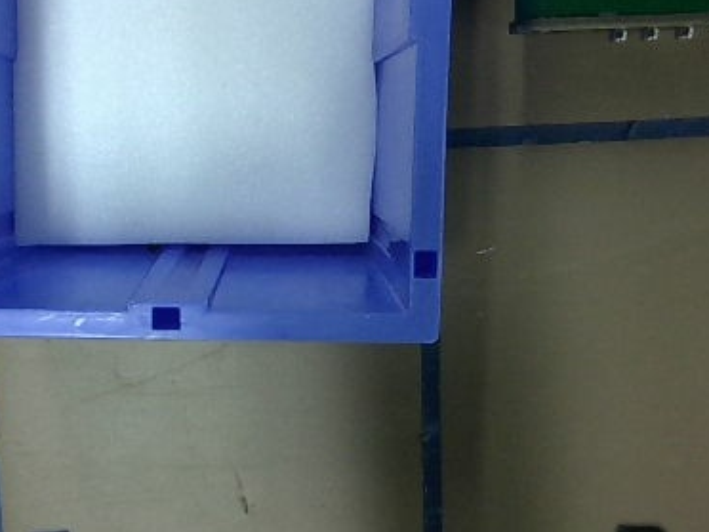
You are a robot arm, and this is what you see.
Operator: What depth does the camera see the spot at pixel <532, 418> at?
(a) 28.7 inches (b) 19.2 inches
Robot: b
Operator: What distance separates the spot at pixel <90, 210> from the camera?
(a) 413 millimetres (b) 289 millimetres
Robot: a
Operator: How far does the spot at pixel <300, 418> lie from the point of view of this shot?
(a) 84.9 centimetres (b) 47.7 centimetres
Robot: b
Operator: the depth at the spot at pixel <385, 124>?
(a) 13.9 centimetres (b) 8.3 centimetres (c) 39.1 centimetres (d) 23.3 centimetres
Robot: c
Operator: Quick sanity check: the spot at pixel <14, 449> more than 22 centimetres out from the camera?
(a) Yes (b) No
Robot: a
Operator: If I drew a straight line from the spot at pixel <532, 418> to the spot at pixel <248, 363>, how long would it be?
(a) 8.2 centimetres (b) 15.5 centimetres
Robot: b
